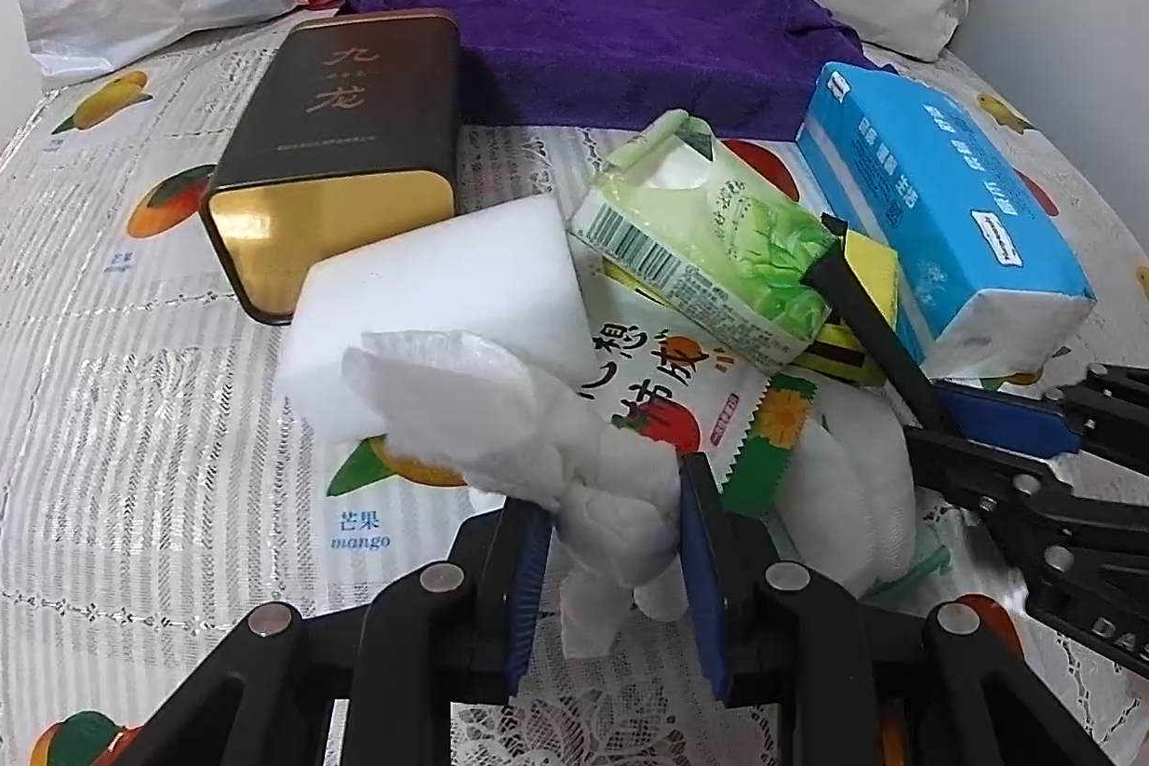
For my lab report, what is the width of the green tissue pack seen at (674, 208)? [cm]
7.6 centimetres
Taking depth into account, what's the distance between the white foam block seen at (493, 271) and the green tissue pack seen at (674, 208)? [cm]
5.2 centimetres
Distance of the green tissue pack seen at (674, 208) from the lens? [cm]
15.3 centimetres
Give me the range from the camera to the white foam block seen at (493, 271). [cm]
13.8 centimetres
